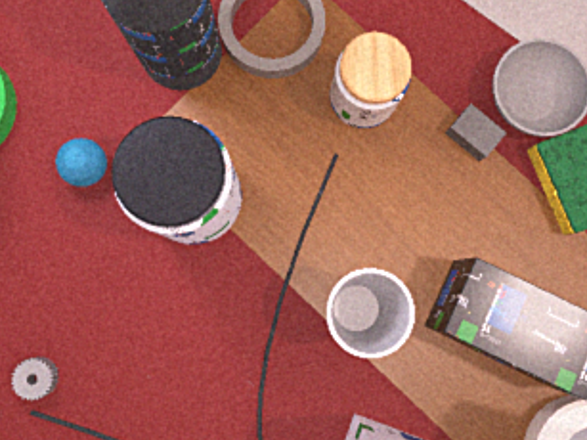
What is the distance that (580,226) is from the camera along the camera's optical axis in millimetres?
607

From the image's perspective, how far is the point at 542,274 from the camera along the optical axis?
63.2 centimetres

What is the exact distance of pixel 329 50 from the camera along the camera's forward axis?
2.125ft

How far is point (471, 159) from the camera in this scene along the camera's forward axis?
64.0cm

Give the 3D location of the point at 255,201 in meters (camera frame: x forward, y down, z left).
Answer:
(0.633, -0.017, 0.035)

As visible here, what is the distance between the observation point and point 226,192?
0.50 meters

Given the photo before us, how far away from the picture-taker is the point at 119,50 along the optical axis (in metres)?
0.65

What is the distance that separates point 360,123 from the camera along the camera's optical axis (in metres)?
0.62

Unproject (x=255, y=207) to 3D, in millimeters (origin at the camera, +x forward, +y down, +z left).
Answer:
(633, -12, 35)

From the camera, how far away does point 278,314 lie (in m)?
0.62

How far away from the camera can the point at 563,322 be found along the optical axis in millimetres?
550

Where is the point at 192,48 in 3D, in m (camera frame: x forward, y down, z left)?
(0.548, -0.137, 0.081)
